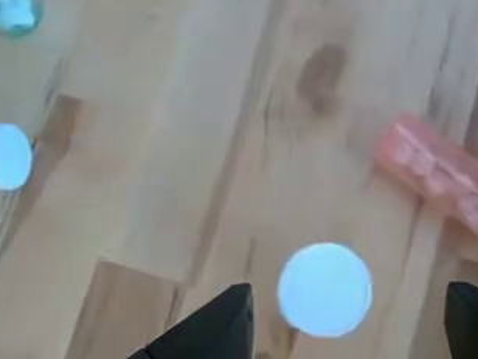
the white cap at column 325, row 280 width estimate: 26 millimetres
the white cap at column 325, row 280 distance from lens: 142 millimetres
